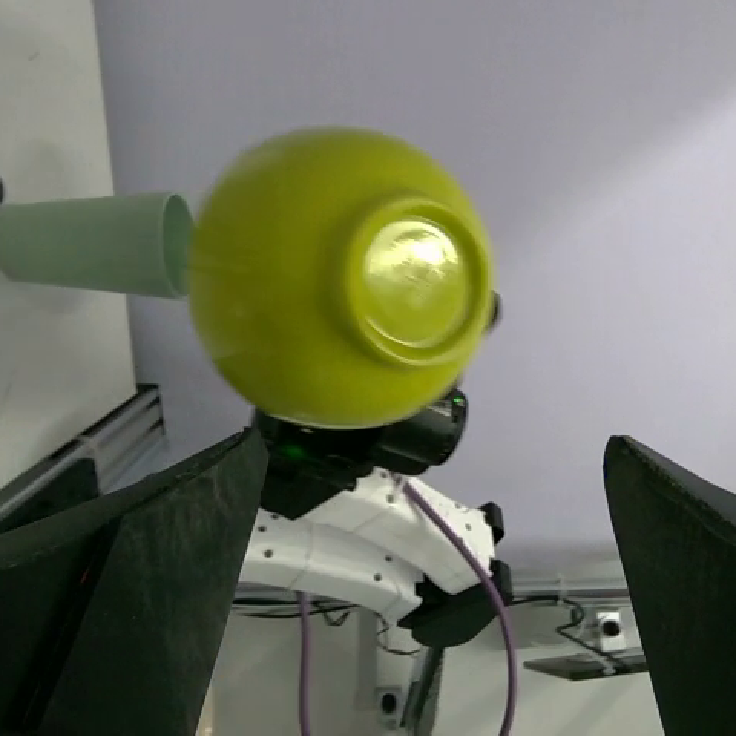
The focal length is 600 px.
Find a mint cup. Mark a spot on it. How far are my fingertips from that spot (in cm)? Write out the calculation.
Where the fingertips would meet: at (430, 443), depth ≈ 14.9 cm
Mint cup: at (105, 244), depth ≈ 45.0 cm
Forward = object depth − fingertip depth = 45.0 − 14.9 = 30.1 cm
Right of the fingertips ≈ -25.9 cm
Down from the fingertips ≈ -11.4 cm
Distance = √(forward² + right² + down²) = √(30.1² + (-25.9)² + (-11.4)²) = 41.3 cm
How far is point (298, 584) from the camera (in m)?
0.514
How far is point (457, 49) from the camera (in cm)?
68.3
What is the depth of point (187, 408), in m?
0.773
